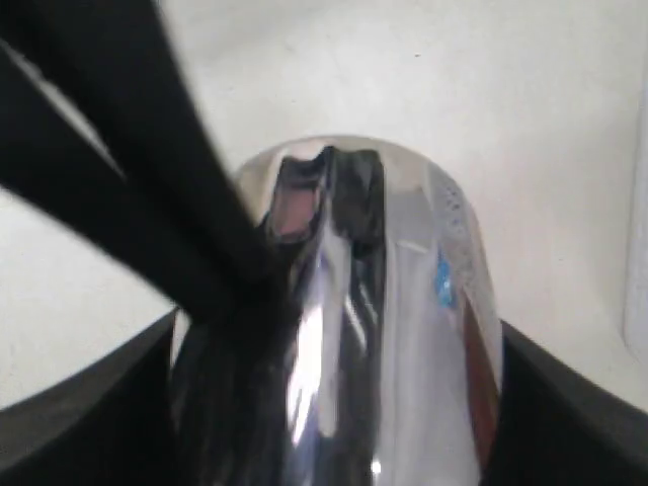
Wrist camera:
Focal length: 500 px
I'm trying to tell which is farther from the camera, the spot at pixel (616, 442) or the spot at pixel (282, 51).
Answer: spot at pixel (282, 51)
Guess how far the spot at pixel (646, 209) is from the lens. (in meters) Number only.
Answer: 0.234
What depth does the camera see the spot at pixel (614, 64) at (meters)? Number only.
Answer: 0.229
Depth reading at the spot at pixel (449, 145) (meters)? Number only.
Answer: 0.234
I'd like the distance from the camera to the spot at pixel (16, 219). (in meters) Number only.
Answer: 0.243
